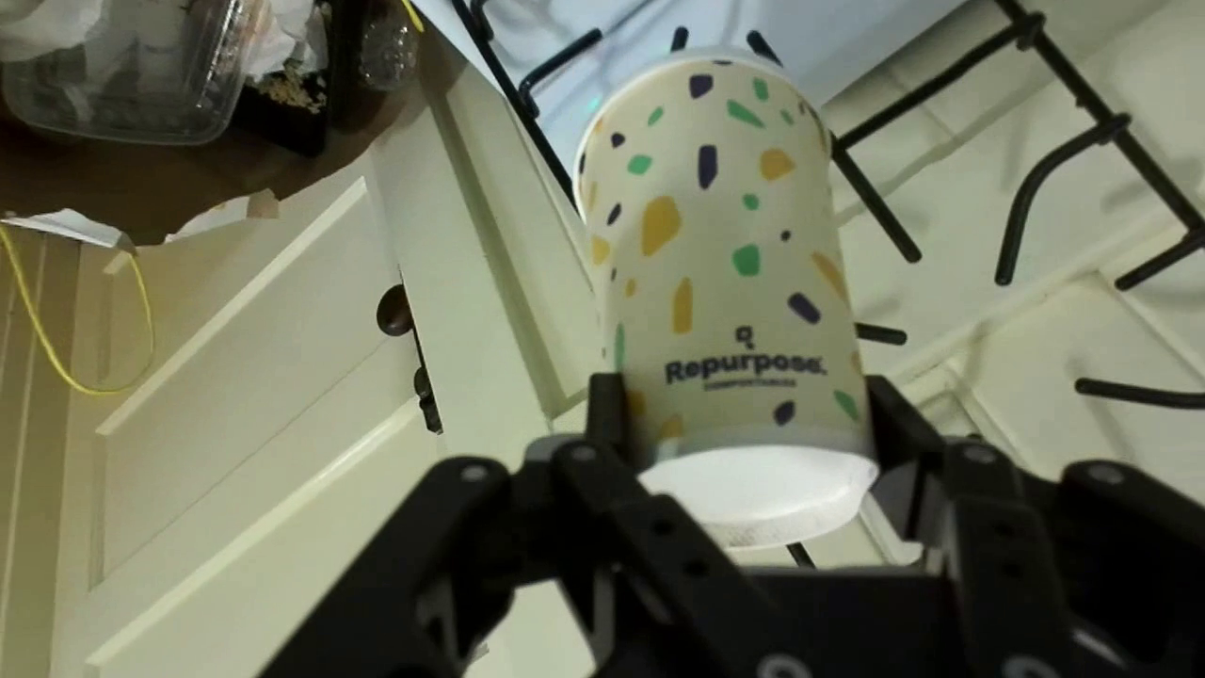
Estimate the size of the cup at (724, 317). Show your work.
Real size ≈ 13.4 cm
Edges: (686, 49), (758, 547)
Size in the image = √((758 - 686)² + (547 - 49)²) = 503 px
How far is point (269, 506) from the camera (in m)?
0.850
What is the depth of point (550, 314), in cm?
54.3
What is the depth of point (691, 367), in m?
0.149
